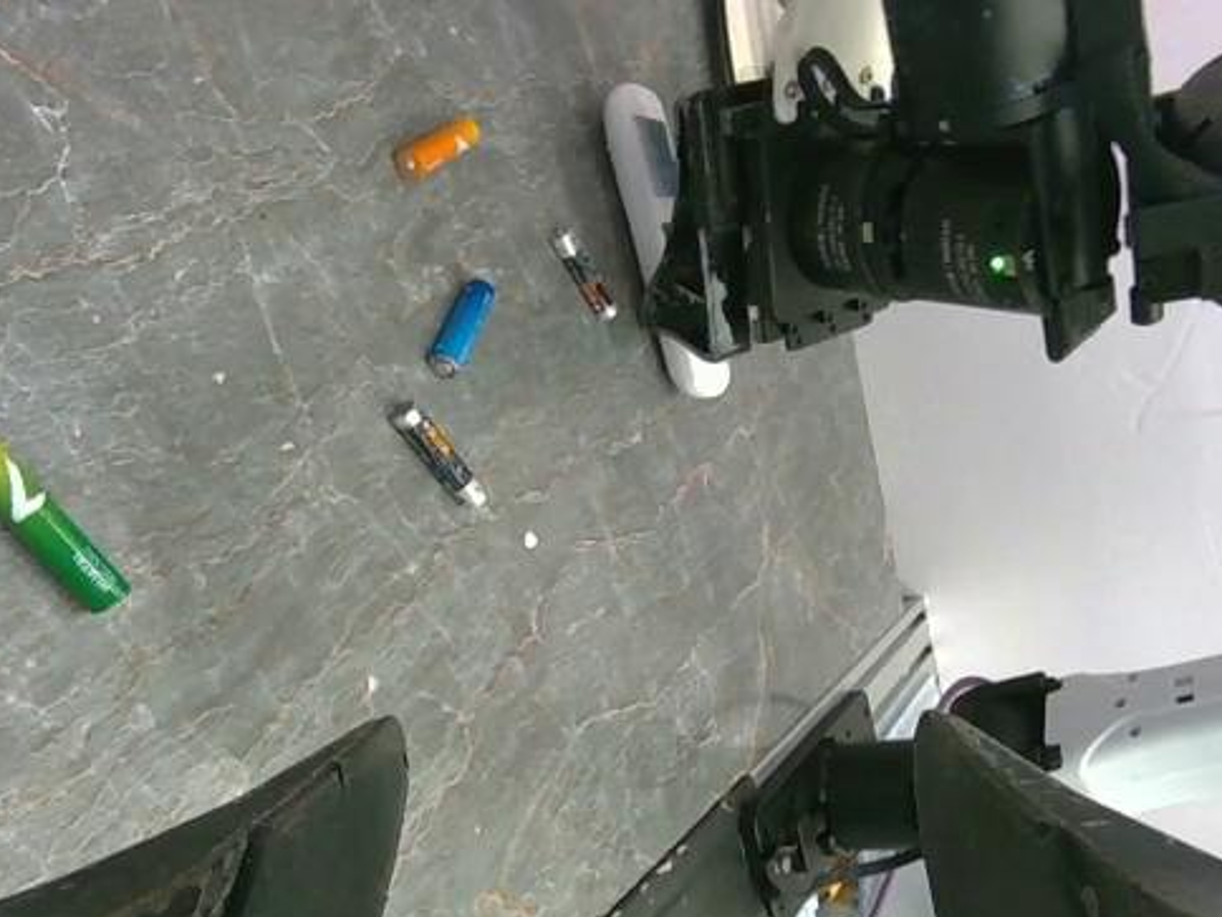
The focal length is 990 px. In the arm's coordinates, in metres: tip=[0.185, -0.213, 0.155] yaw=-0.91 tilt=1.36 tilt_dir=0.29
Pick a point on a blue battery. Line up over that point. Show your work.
Blue battery: pixel (463, 327)
Where the gripper would land: (92, 791)
Error right in the image: about 0.097 m
Error up in the image: about 0.165 m
Image right, in the arm's axes = (cos(yaw), sin(yaw)) = (cos(-0.91), sin(-0.91)) = (0.614, -0.790)
Image up, in the arm's axes = (-sin(yaw), cos(yaw)) = (0.790, 0.614)
Move = error right * image right + error up * image up = 0.097 * (0.614, -0.790) + 0.165 * (0.790, 0.614) = (0.190, 0.025) m
Goal = tip + move = (0.185, -0.213) + (0.190, 0.025) = (0.375, -0.188) m
Length of the move = sqrt(0.190^2 + 0.025^2) = 0.192 m
Lined up before the move (within 0.02 m)? 0.192 >= 0.02, so no
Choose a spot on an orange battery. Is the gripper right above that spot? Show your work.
Orange battery: pixel (450, 140)
Where the gripper would land: (92, 791)
Error right in the image: about 0.082 m
Error up in the image: about 0.230 m
Image right, in the arm's axes = (cos(yaw), sin(yaw)) = (cos(-0.91), sin(-0.91)) = (0.614, -0.790)
Image up, in the arm's axes = (-sin(yaw), cos(yaw)) = (0.790, 0.614)
Move = error right * image right + error up * image up = 0.082 * (0.614, -0.790) + 0.230 * (0.790, 0.614) = (0.232, 0.076) m
Goal = tip + move = (0.185, -0.213) + (0.232, 0.076) = (0.417, -0.137) m
Length of the move = sqrt(0.232^2 + 0.076^2) = 0.244 m
Lined up (within 0.02 m)? 0.244 >= 0.02, so no
